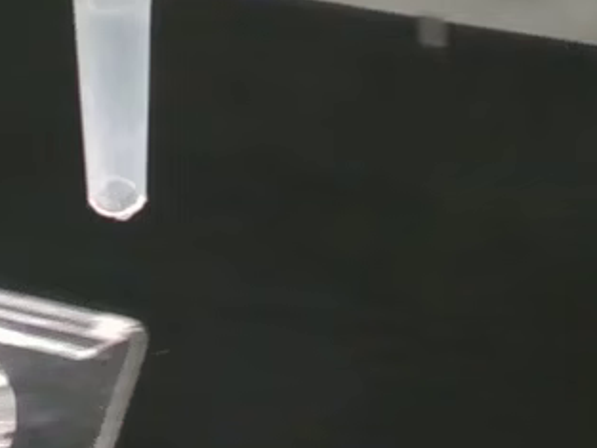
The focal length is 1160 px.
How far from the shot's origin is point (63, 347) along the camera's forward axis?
24.0 cm

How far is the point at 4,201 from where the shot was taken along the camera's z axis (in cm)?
57.5

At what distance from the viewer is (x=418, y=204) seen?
24.68 inches

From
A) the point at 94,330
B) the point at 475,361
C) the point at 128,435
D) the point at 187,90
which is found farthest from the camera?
the point at 187,90

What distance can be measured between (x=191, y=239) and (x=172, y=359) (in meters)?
0.085

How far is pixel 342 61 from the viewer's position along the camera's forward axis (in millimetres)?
741

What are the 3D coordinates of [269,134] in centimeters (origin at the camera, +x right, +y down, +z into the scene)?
(-1.6, -5.1, 66.1)

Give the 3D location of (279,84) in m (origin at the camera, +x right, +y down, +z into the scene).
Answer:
(-0.011, -0.085, 0.706)

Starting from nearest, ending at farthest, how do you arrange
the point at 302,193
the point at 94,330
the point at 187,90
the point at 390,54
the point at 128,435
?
1. the point at 94,330
2. the point at 128,435
3. the point at 302,193
4. the point at 187,90
5. the point at 390,54

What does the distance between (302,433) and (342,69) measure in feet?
1.009

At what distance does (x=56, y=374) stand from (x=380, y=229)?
1.259 ft

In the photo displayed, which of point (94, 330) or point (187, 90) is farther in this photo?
point (187, 90)

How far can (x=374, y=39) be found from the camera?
0.771m

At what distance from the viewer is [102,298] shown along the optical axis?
53.1cm

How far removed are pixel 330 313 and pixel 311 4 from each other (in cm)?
31.9

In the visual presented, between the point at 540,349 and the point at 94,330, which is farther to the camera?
the point at 540,349

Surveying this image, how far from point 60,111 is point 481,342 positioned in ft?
0.874

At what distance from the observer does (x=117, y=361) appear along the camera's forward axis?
0.239 m

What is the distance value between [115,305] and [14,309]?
11.25 inches

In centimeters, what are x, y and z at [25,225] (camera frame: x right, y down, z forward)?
(-13.3, 0.1, 56.3)

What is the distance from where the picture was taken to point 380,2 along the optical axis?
33.83 inches

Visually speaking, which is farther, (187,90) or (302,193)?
(187,90)

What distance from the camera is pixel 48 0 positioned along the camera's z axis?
748 mm
